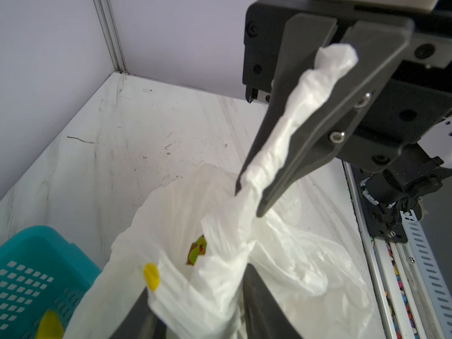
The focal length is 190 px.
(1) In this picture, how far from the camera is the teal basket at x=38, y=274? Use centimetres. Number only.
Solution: 26.9
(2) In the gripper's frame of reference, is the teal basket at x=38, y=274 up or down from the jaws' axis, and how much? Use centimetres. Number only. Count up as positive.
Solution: -16.0
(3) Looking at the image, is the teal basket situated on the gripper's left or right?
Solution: left
